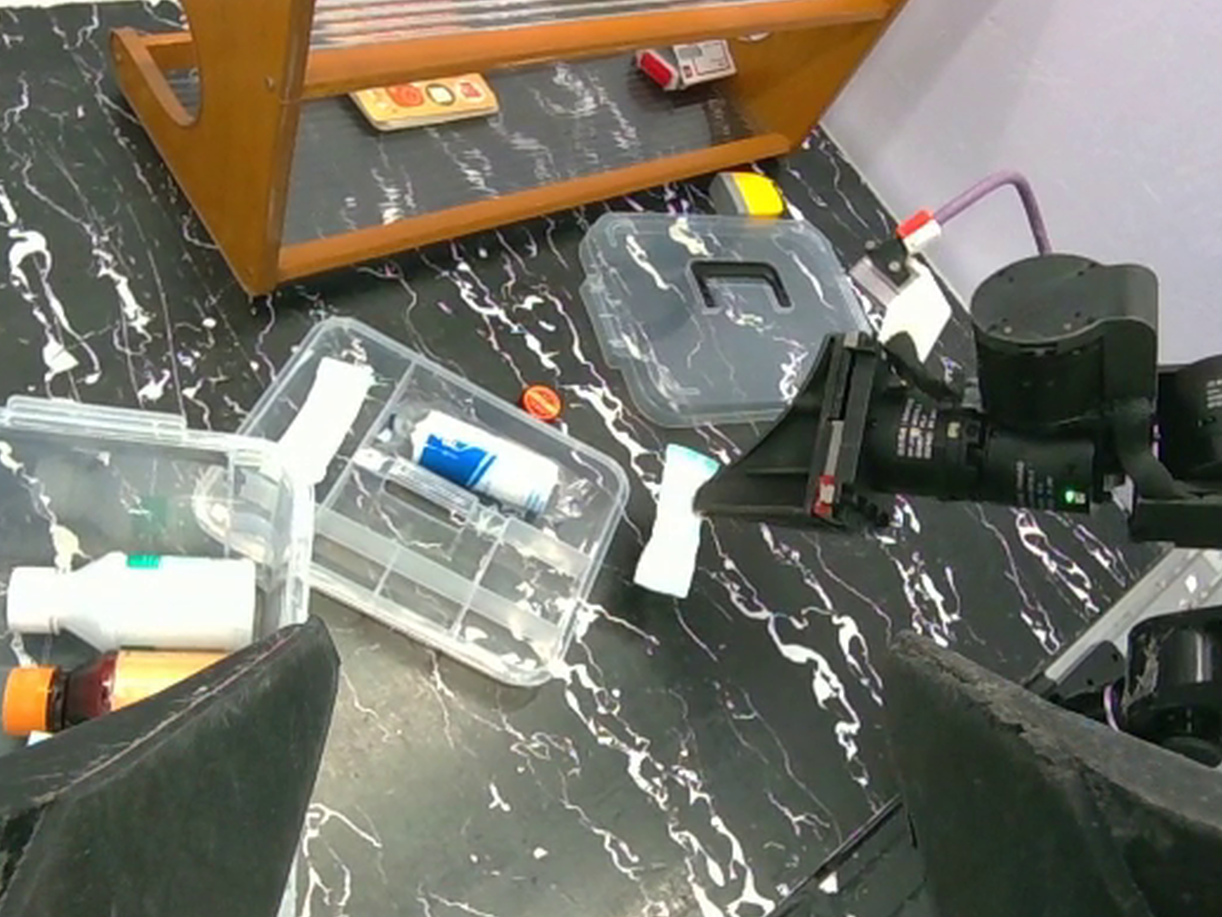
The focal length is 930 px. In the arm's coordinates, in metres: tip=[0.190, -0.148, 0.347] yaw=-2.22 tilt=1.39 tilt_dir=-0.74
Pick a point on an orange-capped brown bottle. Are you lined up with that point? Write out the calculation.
Orange-capped brown bottle: pixel (50, 700)
Spot straight below the gripper: (308, 893)
Offset right in the image: about -0.118 m
Offset up in the image: about 0.063 m
Image right, in the arm's axes = (cos(yaw), sin(yaw)) = (cos(-2.22), sin(-2.22)) = (-0.605, -0.797)
Image up, in the arm's axes = (-sin(yaw), cos(yaw)) = (0.797, -0.605)
Move = offset right * image right + offset up * image up = -0.118 * (-0.605, -0.797) + 0.063 * (0.797, -0.605) = (0.122, 0.056) m
Target = tip + move = (0.190, -0.148) + (0.122, 0.056) = (0.312, -0.092) m
Length of the move = sqrt(0.122^2 + 0.056^2) = 0.134 m
Lined up (within 0.02 m)? 0.134 >= 0.02, so no
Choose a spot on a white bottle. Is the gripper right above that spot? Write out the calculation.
White bottle: pixel (128, 599)
Spot straight below the gripper: (308, 893)
Offset right in the image: about -0.099 m
Offset up in the image: about 0.109 m
Image right, in the arm's axes = (cos(yaw), sin(yaw)) = (cos(-2.22), sin(-2.22)) = (-0.605, -0.797)
Image up, in the arm's axes = (-sin(yaw), cos(yaw)) = (0.797, -0.605)
Move = offset right * image right + offset up * image up = -0.099 * (-0.605, -0.797) + 0.109 * (0.797, -0.605) = (0.147, 0.013) m
Target = tip + move = (0.190, -0.148) + (0.147, 0.013) = (0.337, -0.135) m
Length of the move = sqrt(0.147^2 + 0.013^2) = 0.148 m
Lined up (within 0.02 m)? 0.148 >= 0.02, so no
